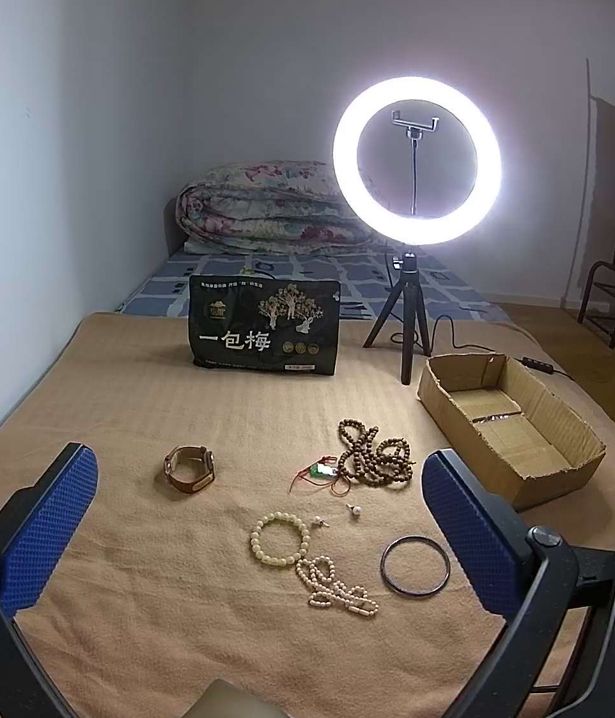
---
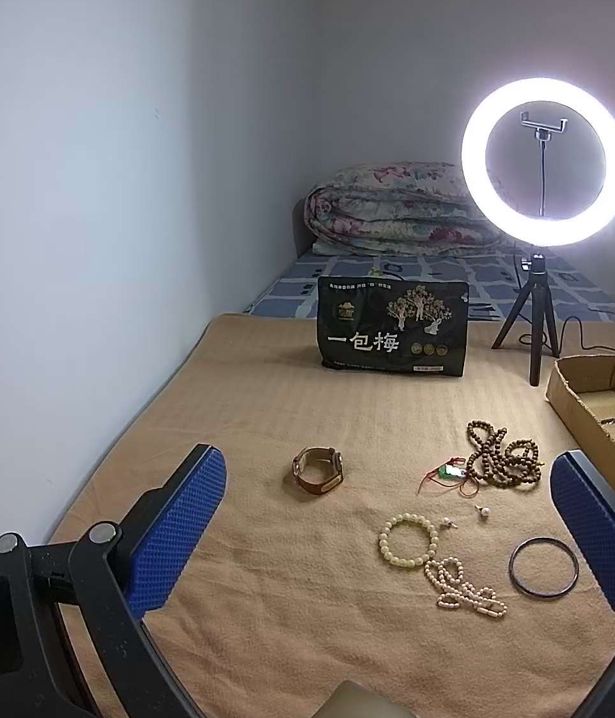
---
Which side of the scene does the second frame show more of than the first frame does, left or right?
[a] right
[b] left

b

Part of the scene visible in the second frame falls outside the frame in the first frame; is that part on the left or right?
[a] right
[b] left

b

